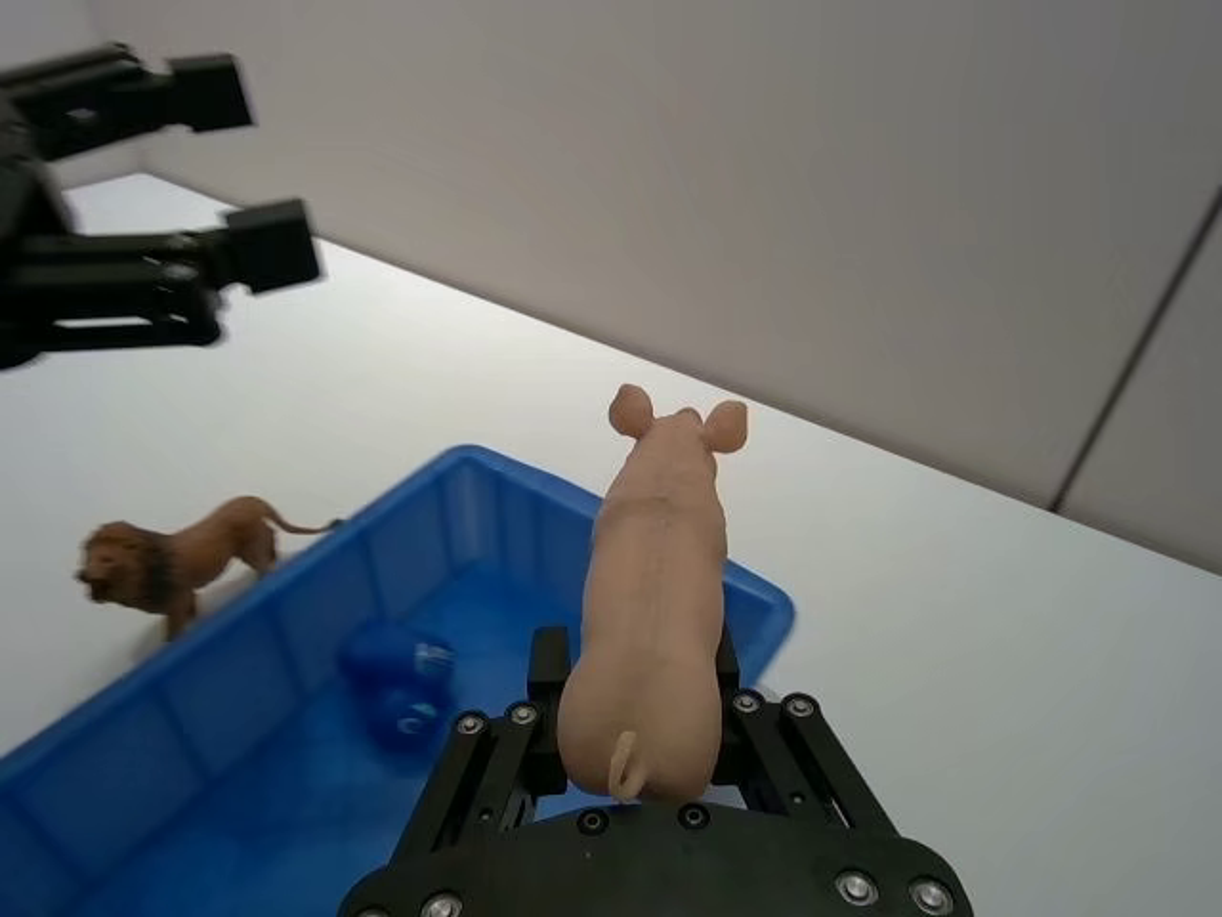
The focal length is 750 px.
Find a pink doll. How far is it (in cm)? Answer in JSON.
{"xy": [653, 575], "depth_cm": 14.8}
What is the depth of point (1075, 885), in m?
0.286
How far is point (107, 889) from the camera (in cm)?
26.6
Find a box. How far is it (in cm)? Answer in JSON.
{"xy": [231, 669], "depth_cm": 28.5}
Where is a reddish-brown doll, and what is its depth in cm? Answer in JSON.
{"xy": [174, 558], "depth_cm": 32.6}
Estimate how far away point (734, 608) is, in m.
0.308
